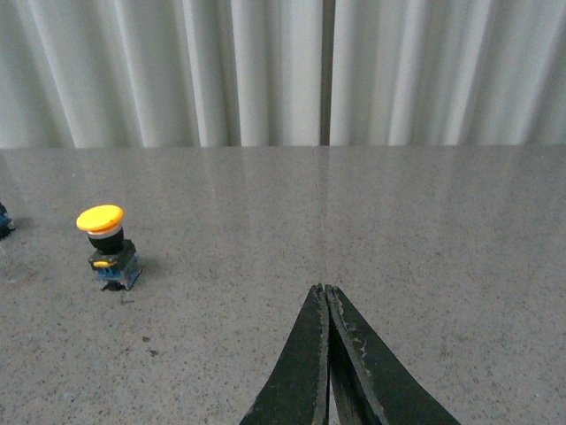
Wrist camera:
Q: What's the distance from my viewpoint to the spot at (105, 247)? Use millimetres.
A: approx. 313 millimeters
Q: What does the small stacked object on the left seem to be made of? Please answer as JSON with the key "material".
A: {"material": "plastic"}
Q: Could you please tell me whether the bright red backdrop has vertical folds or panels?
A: The backdrop does have vertical folds or panels, but it is whitish rather than bright red.
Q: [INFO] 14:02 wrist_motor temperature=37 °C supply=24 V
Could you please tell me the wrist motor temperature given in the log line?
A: It is 37 °C.
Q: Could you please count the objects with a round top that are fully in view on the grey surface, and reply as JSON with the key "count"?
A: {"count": 1}
